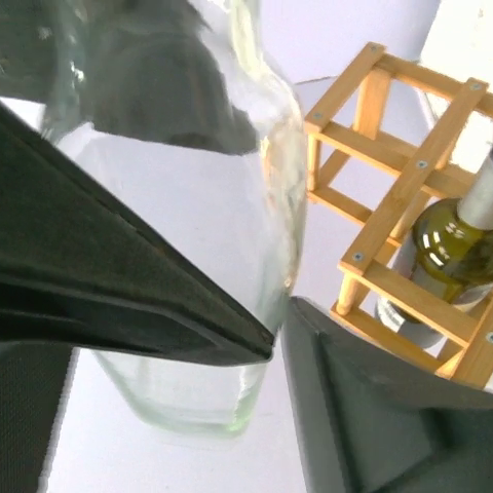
Q: Is it left or right that the wine rack at (x=478, y=349) needs to move in order to be horizontally centred in the image?
A: left
Q: To get the wine bottle at (x=459, y=245) to the wine rack at (x=478, y=349), which way does it have to go in the frame: down or up?
A: down
Q: camera fixed. does the wine bottle at (x=459, y=245) move left or right to get centred horizontally?
A: left
